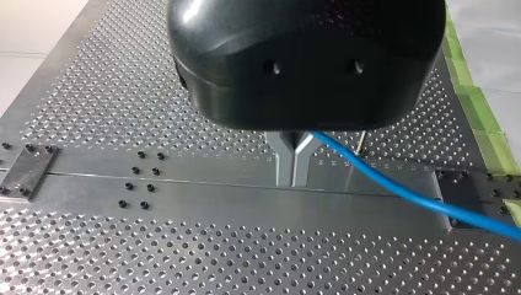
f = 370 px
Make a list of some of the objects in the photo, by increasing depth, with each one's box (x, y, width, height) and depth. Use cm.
metal bracket plate: [0, 144, 59, 56]; 53.4 cm
green tape: [442, 9, 78, 166]; 60.6 cm

